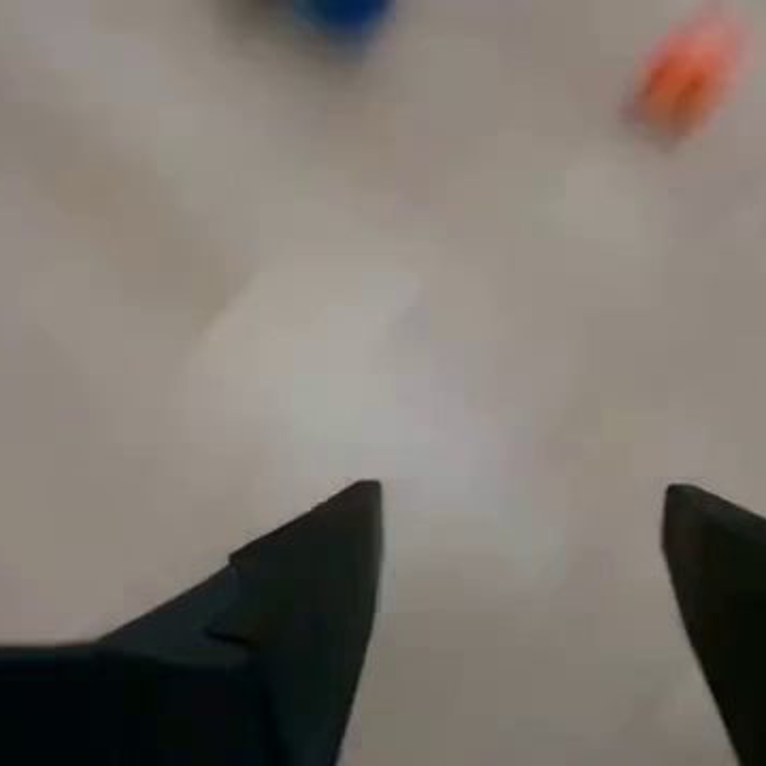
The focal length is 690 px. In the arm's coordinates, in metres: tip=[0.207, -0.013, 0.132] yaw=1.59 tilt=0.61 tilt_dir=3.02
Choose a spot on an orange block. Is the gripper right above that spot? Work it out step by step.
Orange block: at (688, 77)
Going straight down, the gripper lands at: (458, 536)
Gap right in the image ≈ 0.103 m
Gap up in the image ≈ 0.200 m
Image right, in the arm's axes = (cos(yaw), sin(yaw)) = (cos(1.59), sin(1.59)) = (-0.019, 1.000)
Image up, in the arm's axes = (-sin(yaw), cos(yaw)) = (-1.000, -0.019)
Move = gap right × image right + gap up × image up = 0.103 × (-0.019, 1.000) + 0.200 × (-1.000, -0.019) = (-0.202, 0.099) m
Target = tip + move = (0.207, -0.013) + (-0.202, 0.099) = (0.005, 0.086) m
Distance to move = √((-0.202)² + 0.099²) = 0.225 m
Lined up (within 0.02 m)? 0.225 ≥ 0.02, so no
